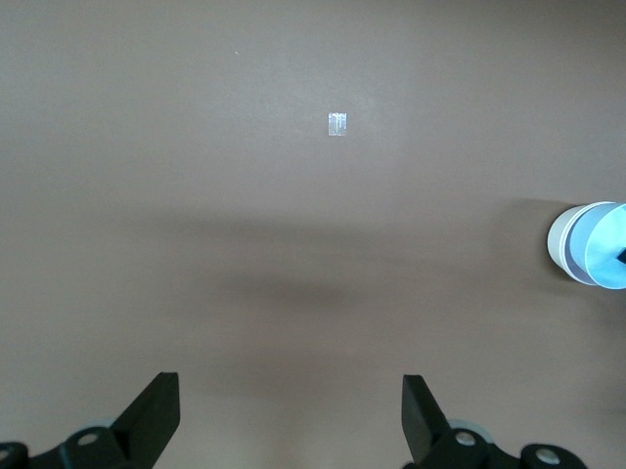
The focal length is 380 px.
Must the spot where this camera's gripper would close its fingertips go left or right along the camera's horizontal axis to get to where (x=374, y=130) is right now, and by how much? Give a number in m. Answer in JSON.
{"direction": "right", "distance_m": 0.091}

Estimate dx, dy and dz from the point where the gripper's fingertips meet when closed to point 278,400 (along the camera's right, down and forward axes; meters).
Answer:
(-0.051, 0.202, 0.454)

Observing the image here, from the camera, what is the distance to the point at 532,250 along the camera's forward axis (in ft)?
1.894

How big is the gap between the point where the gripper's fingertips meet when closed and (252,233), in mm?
404

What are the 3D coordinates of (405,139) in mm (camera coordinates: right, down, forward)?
(126, -140, 532)

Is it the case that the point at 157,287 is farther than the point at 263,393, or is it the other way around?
the point at 263,393

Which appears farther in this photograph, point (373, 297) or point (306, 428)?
point (306, 428)

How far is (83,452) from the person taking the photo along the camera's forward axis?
0.322ft

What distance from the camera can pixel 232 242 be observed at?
0.556 m

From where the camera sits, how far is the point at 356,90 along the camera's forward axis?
0.515m

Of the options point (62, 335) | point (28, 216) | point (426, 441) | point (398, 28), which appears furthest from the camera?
point (62, 335)

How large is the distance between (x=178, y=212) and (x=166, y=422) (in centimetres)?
44.1

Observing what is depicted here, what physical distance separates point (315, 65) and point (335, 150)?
0.115 meters

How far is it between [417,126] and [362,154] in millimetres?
86

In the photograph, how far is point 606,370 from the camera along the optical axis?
24.84 inches

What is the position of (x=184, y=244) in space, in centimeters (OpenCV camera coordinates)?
(-19.3, 0.9, 55.4)

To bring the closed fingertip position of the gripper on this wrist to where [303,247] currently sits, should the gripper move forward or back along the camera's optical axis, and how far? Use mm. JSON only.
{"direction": "forward", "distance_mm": 397}

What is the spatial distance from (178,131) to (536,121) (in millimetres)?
502

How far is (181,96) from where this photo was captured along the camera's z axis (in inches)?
19.99

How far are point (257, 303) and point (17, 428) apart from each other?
44.9 centimetres

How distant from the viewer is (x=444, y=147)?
0.537 m

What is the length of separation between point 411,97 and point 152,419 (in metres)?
0.505

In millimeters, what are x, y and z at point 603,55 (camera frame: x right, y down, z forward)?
(393, -252, 516)

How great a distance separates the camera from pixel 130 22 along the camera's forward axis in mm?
485

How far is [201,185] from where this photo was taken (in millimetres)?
535

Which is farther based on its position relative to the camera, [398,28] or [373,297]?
[373,297]

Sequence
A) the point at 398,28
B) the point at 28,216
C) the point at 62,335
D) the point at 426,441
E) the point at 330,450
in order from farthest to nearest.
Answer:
the point at 330,450 > the point at 62,335 > the point at 28,216 > the point at 398,28 > the point at 426,441
